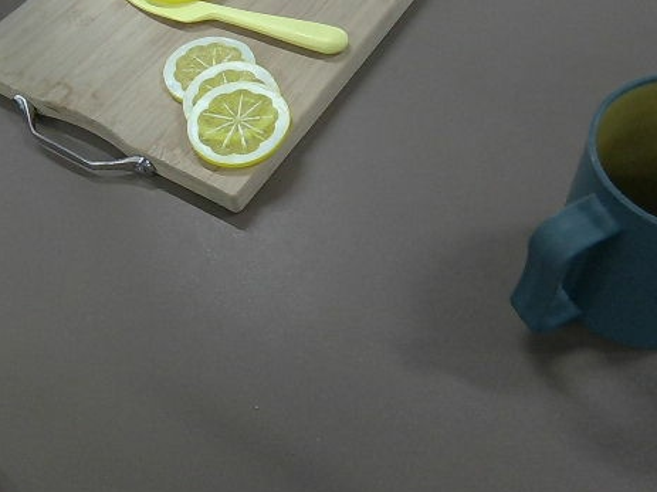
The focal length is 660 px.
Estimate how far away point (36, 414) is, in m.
0.31
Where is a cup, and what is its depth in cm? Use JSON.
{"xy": [642, 258], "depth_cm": 24.5}
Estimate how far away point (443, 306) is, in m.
0.32
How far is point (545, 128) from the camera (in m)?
0.38
